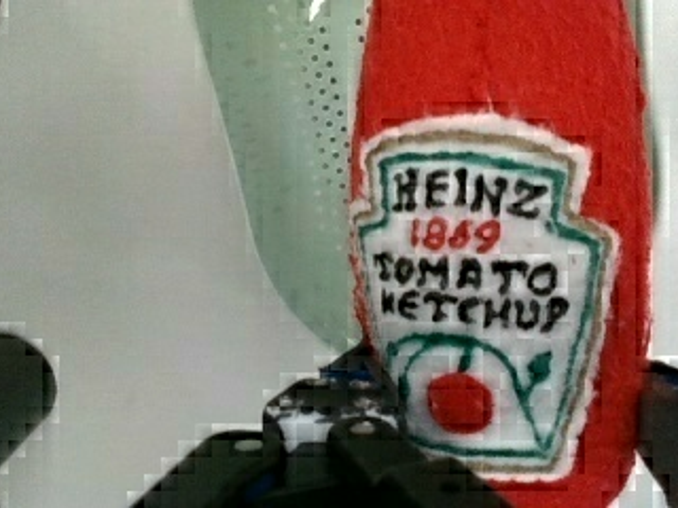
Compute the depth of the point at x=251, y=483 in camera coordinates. 3.8 inches.
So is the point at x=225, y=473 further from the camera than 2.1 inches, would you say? Yep.
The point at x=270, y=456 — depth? 4.0 inches.
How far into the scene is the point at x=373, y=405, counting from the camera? 4.8 inches.
